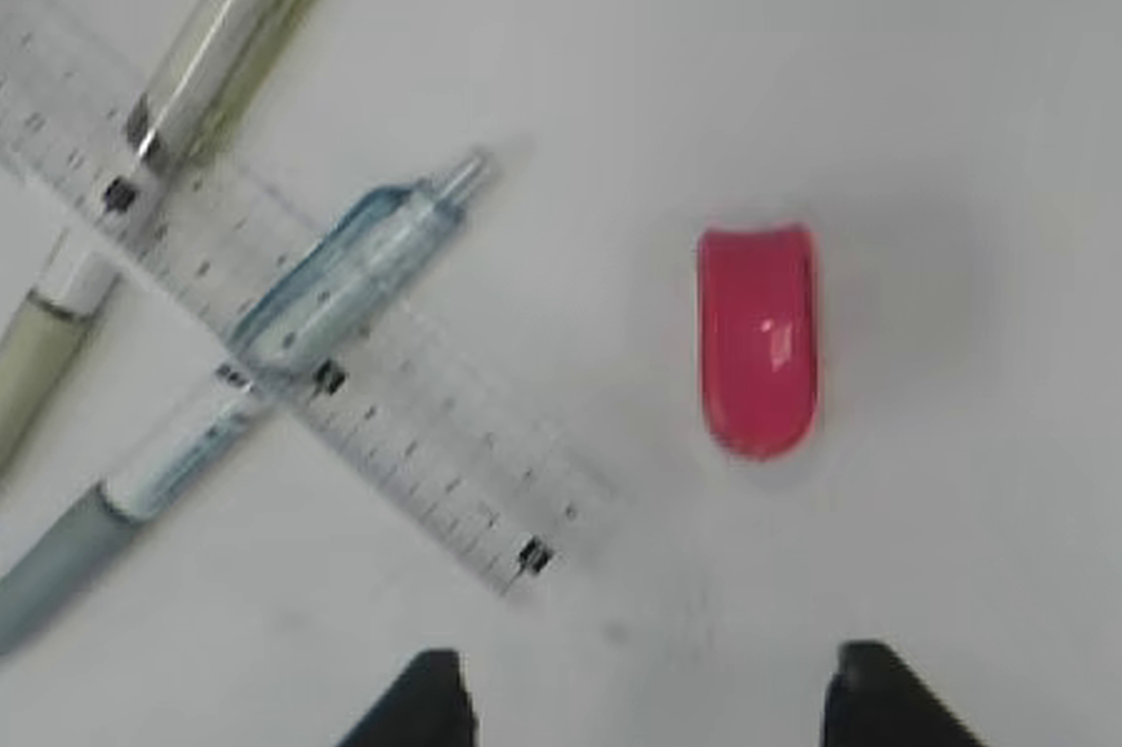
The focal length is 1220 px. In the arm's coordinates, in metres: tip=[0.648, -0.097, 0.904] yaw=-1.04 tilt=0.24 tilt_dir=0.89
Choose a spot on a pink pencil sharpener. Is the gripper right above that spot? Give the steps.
Pink pencil sharpener: at (758, 341)
Spot straight below the gripper: (684, 439)
Error right in the image: about 0.012 m
Error up in the image: about 0.023 m
Image right, in the arm's axes = (cos(yaw), sin(yaw)) = (cos(-1.04), sin(-1.04)) = (0.506, -0.862)
Image up, in the arm's axes = (-sin(yaw), cos(yaw)) = (0.862, 0.506)
Move = error right * image right + error up * image up = 0.012 * (0.506, -0.862) + 0.023 * (0.862, 0.506) = (0.026, 0.001) m
Target = tip + move = (0.648, -0.097) + (0.026, 0.001) = (0.674, -0.096) m
Distance to move = sqrt(0.026^2 + 0.001^2) = 0.026 m
Lined up (within 0.02 m)? 0.026 >= 0.02, so no
